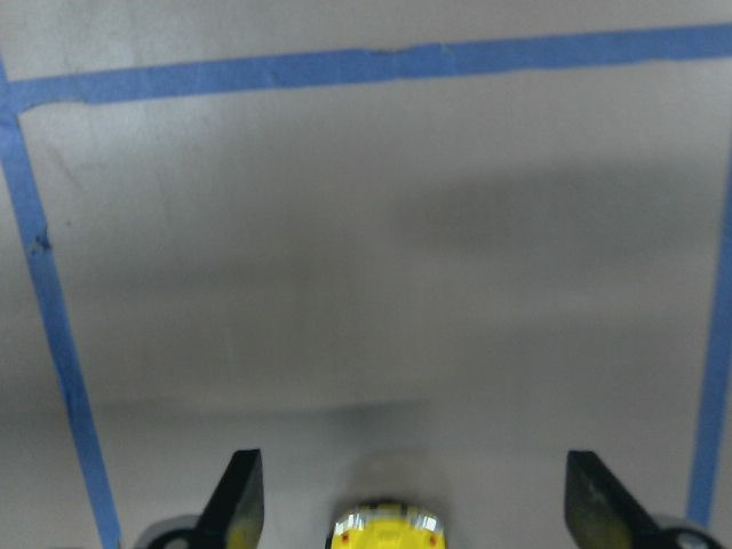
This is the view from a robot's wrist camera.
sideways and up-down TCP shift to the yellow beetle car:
0.9 centimetres left, 4.8 centimetres down
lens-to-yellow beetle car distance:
21.2 centimetres
